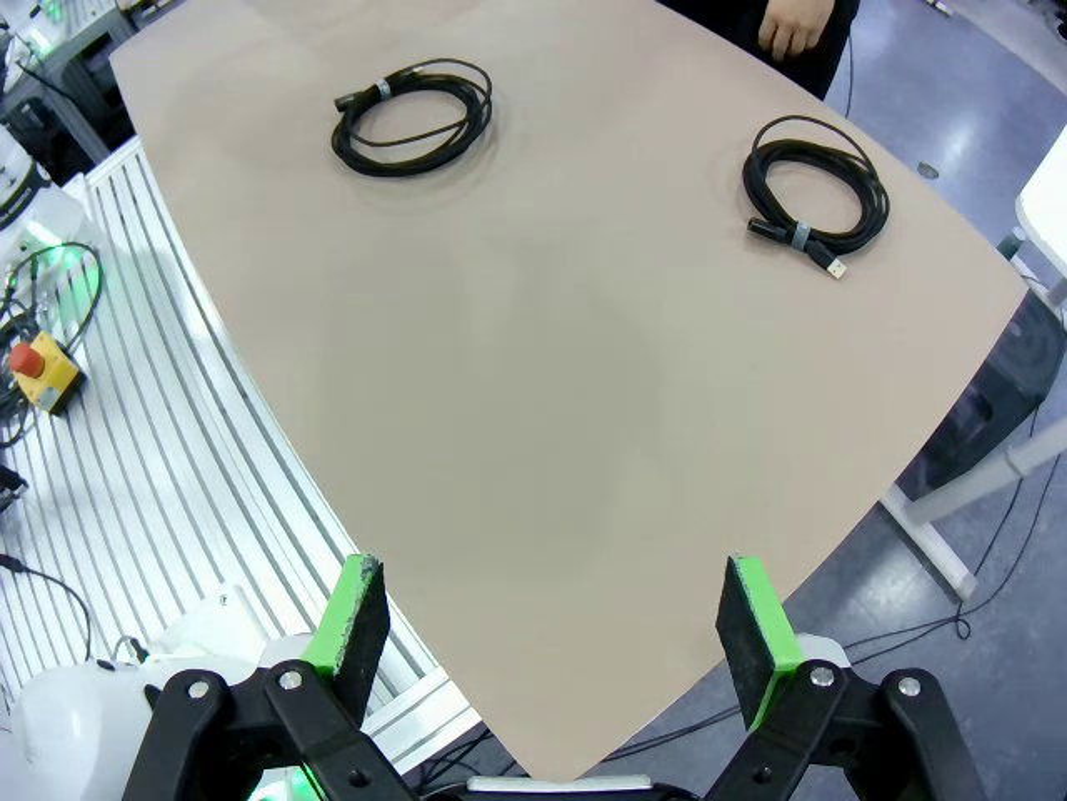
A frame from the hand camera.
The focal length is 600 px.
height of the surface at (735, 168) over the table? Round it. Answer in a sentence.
Measured up from the table, the surface at (735, 168) is at 0 cm.

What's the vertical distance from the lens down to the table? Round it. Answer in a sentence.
The lens's height over the table is 39 cm.

